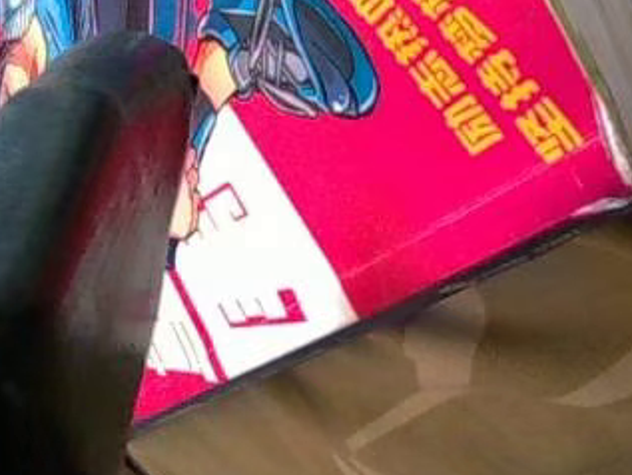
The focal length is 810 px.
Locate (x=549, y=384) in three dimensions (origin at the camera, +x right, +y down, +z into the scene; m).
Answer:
(0.040, 0.025, 0.135)

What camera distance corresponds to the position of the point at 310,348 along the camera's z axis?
12.0 centimetres

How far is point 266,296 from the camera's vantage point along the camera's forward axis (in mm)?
125

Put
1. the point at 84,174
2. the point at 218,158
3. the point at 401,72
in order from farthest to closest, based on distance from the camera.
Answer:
the point at 218,158
the point at 401,72
the point at 84,174

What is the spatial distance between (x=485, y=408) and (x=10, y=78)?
0.433 feet

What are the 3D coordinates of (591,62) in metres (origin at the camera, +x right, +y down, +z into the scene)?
(0.024, -0.015, 0.068)

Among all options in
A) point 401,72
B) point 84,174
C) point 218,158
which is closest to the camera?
point 84,174

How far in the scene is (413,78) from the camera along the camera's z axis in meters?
0.091

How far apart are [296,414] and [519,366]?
0.065m

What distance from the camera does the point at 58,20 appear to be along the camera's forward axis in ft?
0.542

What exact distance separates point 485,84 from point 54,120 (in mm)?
41

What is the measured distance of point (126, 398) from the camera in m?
0.079

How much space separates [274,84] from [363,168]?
0.83 inches

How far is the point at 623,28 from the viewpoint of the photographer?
0.069m

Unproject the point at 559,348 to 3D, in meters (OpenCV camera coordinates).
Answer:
(0.039, 0.018, 0.126)

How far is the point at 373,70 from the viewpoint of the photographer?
0.096 metres

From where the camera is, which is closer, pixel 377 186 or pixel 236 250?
pixel 377 186

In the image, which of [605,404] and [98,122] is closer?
[98,122]

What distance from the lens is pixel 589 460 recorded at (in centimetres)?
14.6

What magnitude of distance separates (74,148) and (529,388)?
9.8 cm

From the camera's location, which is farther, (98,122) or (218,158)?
(218,158)

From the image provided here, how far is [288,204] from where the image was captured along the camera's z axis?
4.47 inches

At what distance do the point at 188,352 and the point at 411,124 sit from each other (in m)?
0.076
